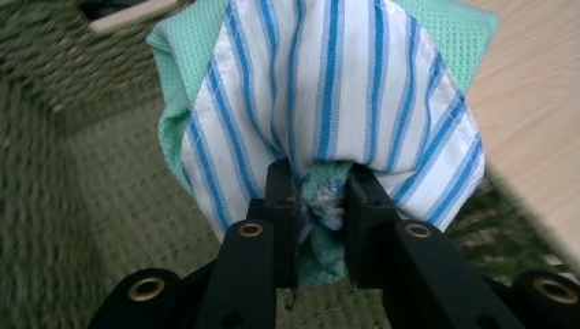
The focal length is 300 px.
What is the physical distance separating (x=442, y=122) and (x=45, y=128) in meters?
0.333

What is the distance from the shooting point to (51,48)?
0.849 ft

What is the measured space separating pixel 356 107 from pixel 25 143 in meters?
0.278

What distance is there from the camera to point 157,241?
0.253 meters

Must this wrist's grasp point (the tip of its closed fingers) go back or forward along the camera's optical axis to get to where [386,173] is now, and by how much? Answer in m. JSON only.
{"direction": "back", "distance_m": 0.021}

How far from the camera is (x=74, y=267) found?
21.9 centimetres

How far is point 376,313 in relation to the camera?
0.745 ft

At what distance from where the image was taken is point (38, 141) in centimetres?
25.6

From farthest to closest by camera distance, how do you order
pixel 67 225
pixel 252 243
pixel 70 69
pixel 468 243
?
pixel 70 69 > pixel 67 225 > pixel 468 243 > pixel 252 243

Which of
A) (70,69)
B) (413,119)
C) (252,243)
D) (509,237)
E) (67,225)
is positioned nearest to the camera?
(252,243)

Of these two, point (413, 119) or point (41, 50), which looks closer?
point (413, 119)

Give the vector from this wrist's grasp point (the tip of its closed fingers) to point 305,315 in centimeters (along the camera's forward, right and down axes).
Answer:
(11.5, 0.3, 11.0)

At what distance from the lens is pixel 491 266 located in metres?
0.184

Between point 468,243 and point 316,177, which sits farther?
point 468,243

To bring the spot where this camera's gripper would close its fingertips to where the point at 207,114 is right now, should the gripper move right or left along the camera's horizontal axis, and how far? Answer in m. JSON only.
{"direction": "left", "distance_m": 0.039}

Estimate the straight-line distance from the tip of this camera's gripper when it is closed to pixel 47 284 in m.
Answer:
0.195

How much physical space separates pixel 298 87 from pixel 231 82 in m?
0.029

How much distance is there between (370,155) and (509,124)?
0.288 meters

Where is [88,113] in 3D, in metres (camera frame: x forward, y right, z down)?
(0.307, -0.209, -0.053)

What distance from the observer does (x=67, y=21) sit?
0.816 feet

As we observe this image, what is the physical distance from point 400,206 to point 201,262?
0.198 m

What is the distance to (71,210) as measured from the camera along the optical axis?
251 mm

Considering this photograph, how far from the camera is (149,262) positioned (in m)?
0.246

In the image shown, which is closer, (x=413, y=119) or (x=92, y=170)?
(x=413, y=119)

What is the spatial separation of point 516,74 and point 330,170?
340 mm

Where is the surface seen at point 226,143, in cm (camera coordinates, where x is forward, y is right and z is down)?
(10.3, -2.2, -0.7)

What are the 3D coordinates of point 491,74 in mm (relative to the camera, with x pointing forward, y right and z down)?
(318, 220, -96)
